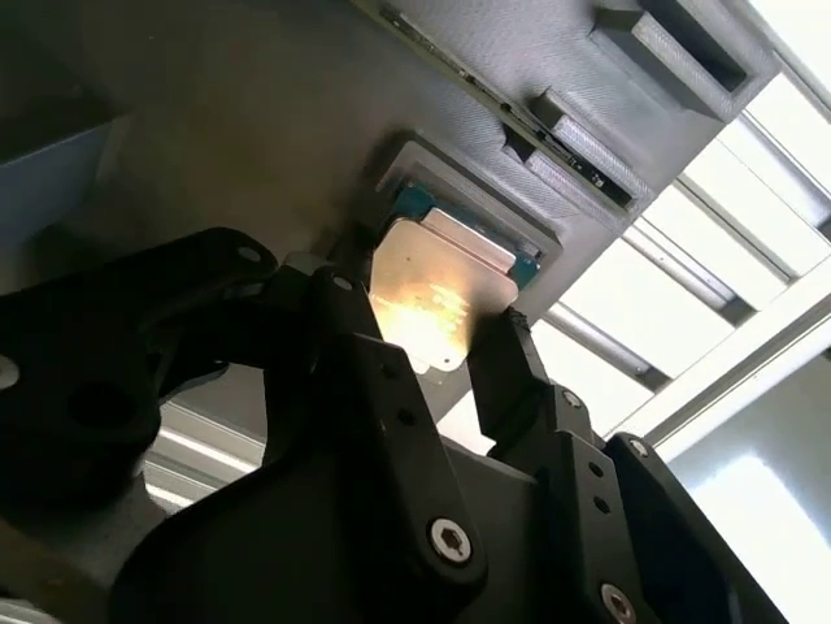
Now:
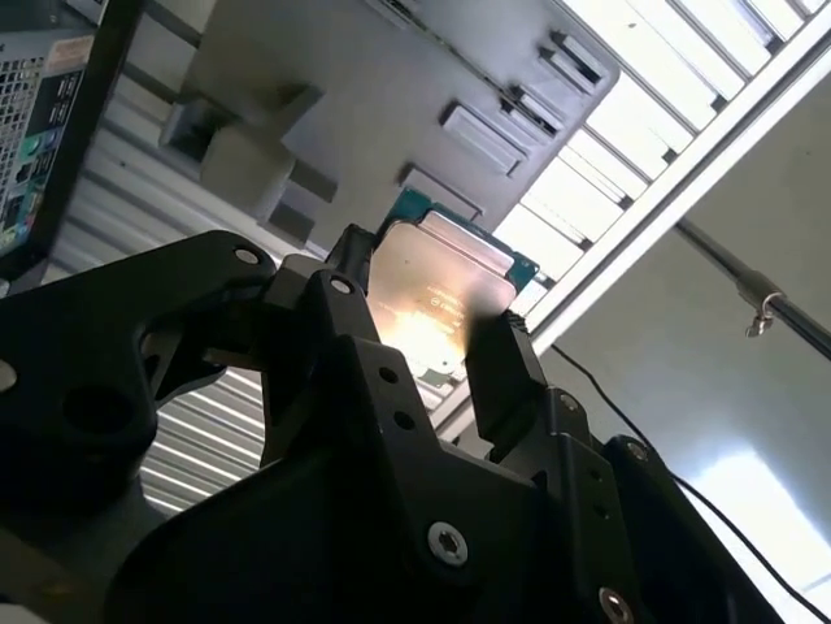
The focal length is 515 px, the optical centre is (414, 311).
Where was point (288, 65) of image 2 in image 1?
[27, 52]
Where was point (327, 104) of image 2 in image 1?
[132, 138]
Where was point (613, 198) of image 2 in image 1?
[716, 306]
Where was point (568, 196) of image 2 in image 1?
[631, 305]
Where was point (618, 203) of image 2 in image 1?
[725, 314]
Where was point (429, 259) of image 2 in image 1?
moved
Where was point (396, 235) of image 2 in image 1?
moved
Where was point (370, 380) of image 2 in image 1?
on the gripper
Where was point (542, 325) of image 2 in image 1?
hidden
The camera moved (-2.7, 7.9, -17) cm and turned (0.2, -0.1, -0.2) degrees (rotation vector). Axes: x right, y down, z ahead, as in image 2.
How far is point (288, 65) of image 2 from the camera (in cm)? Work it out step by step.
In image 1: (27, 52)
Lens distortion: small
With the camera's turn undone = (27, 52) rotated by (-0.2, 0.1, 0.2) degrees = (30, 53)
Parallax in x = 30 - 288 = -258 px
Pixels from centre = 30 - 414 = -384 px
Depth = (focal length * move right - pixels from centre * move ahead) / parallax = (515 * (-2.7) - (-384) * (-17)) / (-258) = (-1390.5 - 6528) / (-258) = -7918.5 / (-258) = 30.7 cm
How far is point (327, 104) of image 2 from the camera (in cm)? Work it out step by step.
In image 1: (132, 138)
Lens distortion: small
With the camera's turn undone = (132, 138) rotated by (-0.2, 0.1, 0.2) degrees = (134, 139)
Parallax in x = 134 - 327 = -193 px
Pixels from centre = 134 - 414 = -280 px
Depth = (focal length * move right - pixels from centre * move ahead) / parallax = (515 * (-2.7) - (-280) * (-17)) / (-193) = (-1390.5 - 4760) / (-193) = -6150.5 / (-193) = 31.9 cm
